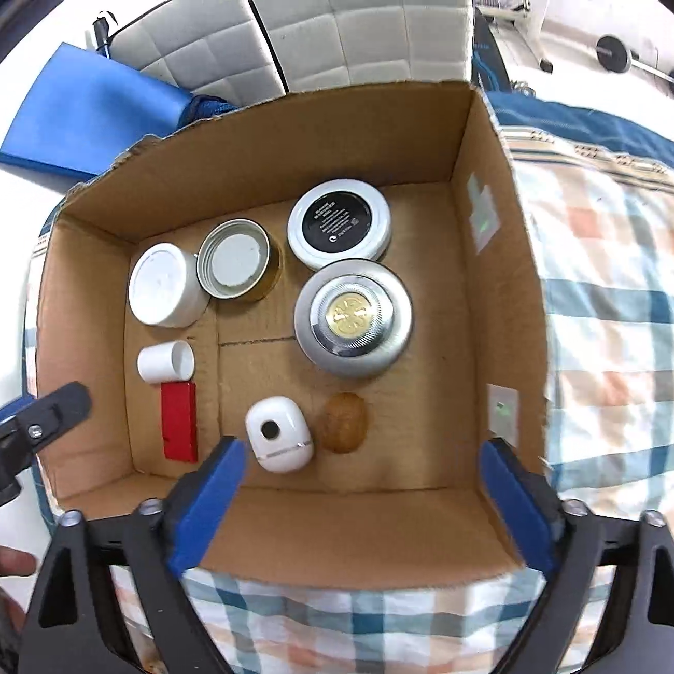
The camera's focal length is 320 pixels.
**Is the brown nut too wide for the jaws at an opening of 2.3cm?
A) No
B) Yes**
B

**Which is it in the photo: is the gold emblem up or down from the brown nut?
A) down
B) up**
B

